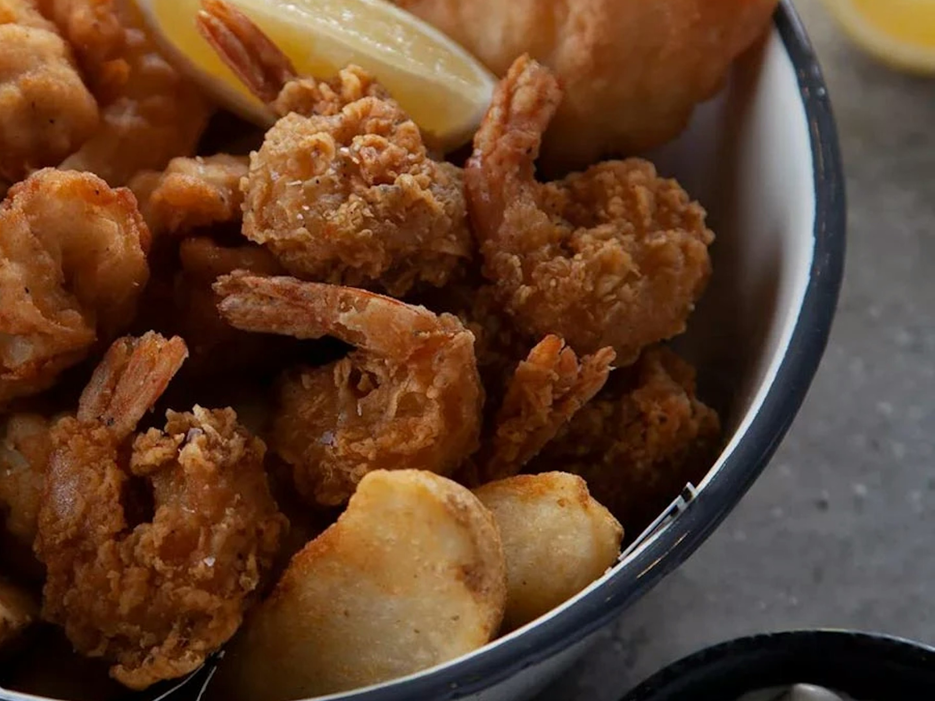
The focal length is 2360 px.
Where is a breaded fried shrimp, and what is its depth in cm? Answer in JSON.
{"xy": [165, 546], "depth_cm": 37.7}
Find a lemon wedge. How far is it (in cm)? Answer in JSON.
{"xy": [306, 30], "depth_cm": 43.7}
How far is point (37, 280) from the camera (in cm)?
38.7
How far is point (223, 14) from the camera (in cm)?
43.0
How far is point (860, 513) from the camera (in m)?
0.470
